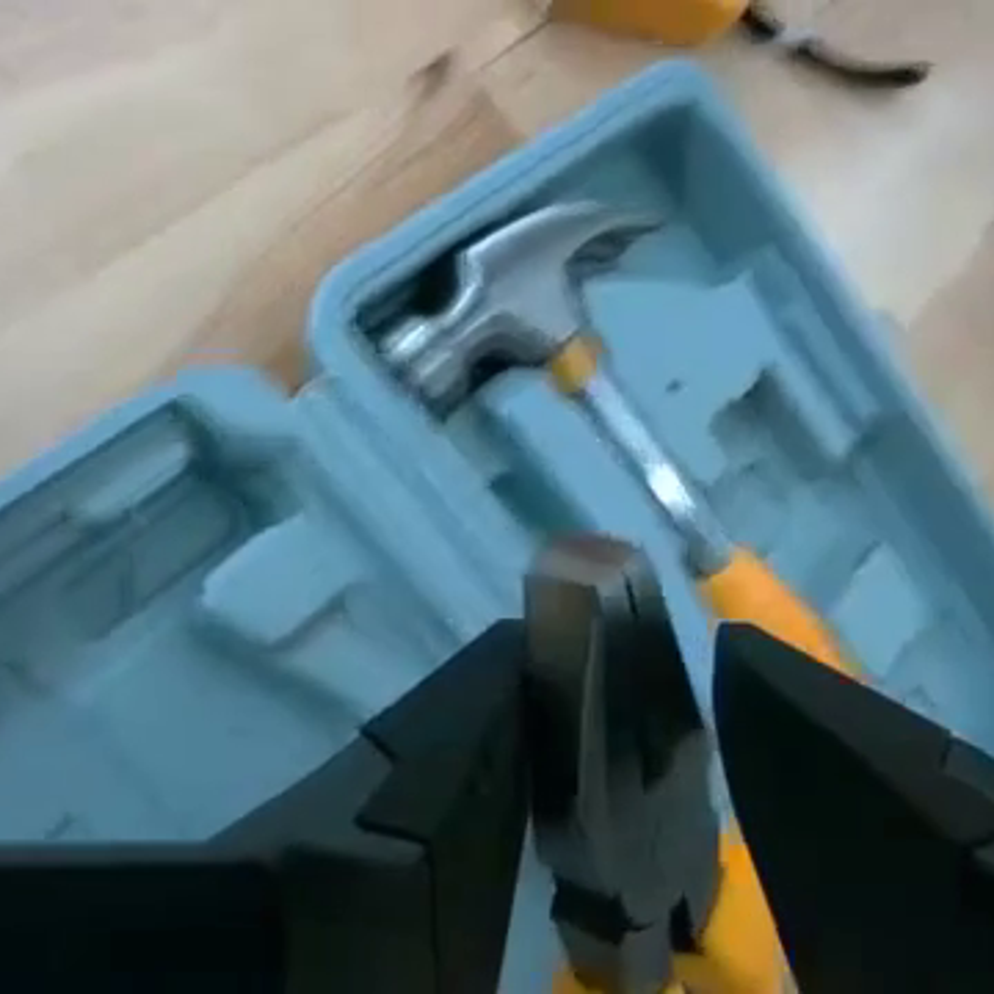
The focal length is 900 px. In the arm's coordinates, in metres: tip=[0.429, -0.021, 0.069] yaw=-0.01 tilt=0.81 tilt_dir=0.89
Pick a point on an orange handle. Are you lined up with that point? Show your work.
Orange handle: at (746, 592)
Where the gripper would land, going straight down: (411, 686)
Gap right in the picture ≈ 0.063 m
Gap up in the picture ≈ 0.020 m
Picture right, in the arm's axes = (cos(yaw), sin(yaw)) = (cos(-0.01), sin(-0.01)) = (1.000, -0.010)
Picture up, in the arm's axes = (-sin(yaw), cos(yaw)) = (0.010, 1.000)
Move = gap right × picture right + gap up × picture up = 0.063 × (1.000, -0.010) + 0.020 × (0.010, 1.000) = (0.063, 0.019) m
Goal = tip + move = (0.429, -0.021) + (0.063, 0.019) = (0.492, -0.002) m
Length of the move = √(0.063² + 0.019²) = 0.066 m
Lined up (within 0.02 m)? 0.066 ≥ 0.02, so no
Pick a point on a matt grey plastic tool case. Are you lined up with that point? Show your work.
Matt grey plastic tool case: at (100, 658)
Where the gripper would land, going straight down: (411, 686)
Gap right in the picture ≈ -0.054 m
Gap up in the picture ≈ 0.002 m
Picture right, in the arm's axes = (cos(yaw), sin(yaw)) = (cos(-0.01), sin(-0.01)) = (1.000, -0.010)
Picture up, in the arm's axes = (-sin(yaw), cos(yaw)) = (0.010, 1.000)
Move = gap right × picture right + gap up × picture up = -0.054 × (1.000, -0.010) + 0.002 × (0.010, 1.000) = (-0.054, 0.003) m
Goal = tip + move = (0.429, -0.021) + (-0.054, 0.003) = (0.375, -0.018) m
Length of the move = √((-0.054)² + 0.003²) = 0.054 m
Lined up (within 0.02 m)? 0.054 ≥ 0.02, so no
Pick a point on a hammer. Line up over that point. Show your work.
Hammer: at (512, 321)
Where the gripper would land, going straight down: (411, 686)
Gap right in the picture ≈ 0.008 m
Gap up in the picture ≈ 0.068 m
Picture right, in the arm's axes = (cos(yaw), sin(yaw)) = (cos(-0.01), sin(-0.01)) = (1.000, -0.010)
Picture up, in the arm's axes = (-sin(yaw), cos(yaw)) = (0.010, 1.000)
Move = gap right × picture right + gap up × picture up = 0.008 × (1.000, -0.010) + 0.068 × (0.010, 1.000) = (0.009, 0.068) m
Goal = tip + move = (0.429, -0.021) + (0.009, 0.068) = (0.438, 0.047) m
Length of the move = √(0.009² + 0.068²) = 0.069 m
Lined up before moving (within 0.02 m)? 0.069 ≥ 0.02, so no
